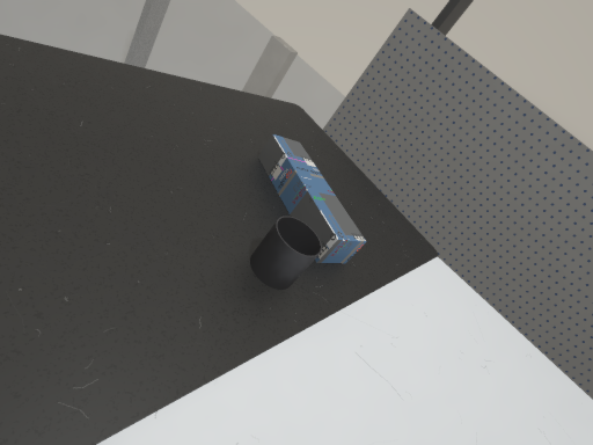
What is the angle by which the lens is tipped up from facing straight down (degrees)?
60°

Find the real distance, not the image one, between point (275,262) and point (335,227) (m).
0.086 metres

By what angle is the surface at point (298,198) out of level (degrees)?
90°

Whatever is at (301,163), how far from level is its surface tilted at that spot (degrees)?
0°

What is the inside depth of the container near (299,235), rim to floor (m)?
0.036 metres

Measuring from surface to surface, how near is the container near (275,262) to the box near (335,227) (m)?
0.035 metres

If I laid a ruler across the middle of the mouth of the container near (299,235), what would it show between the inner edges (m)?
0.039 metres

